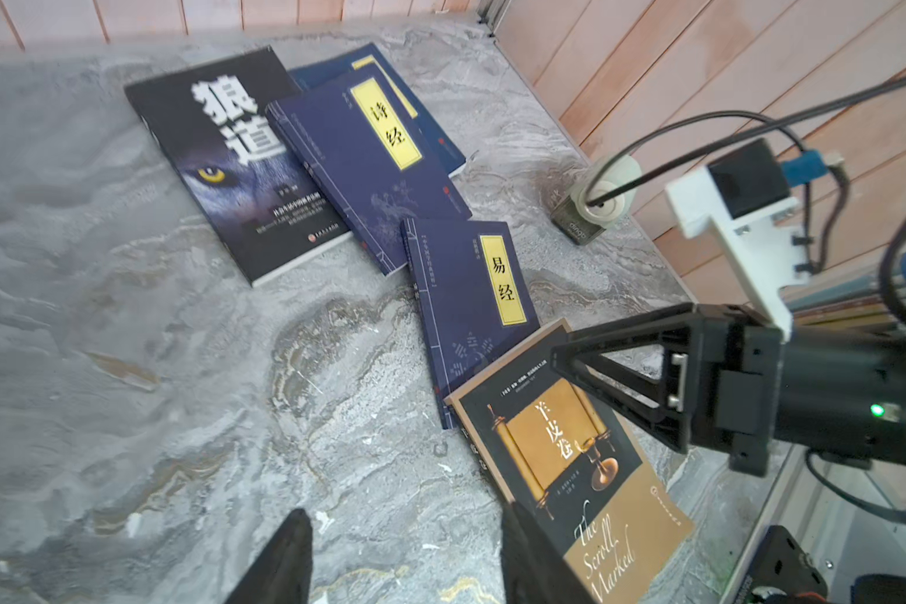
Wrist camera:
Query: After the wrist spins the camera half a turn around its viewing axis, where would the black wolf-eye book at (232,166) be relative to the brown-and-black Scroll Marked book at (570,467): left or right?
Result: right
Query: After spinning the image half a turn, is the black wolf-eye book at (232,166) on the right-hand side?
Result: yes
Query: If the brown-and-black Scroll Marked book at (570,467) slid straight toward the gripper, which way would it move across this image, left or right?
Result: left
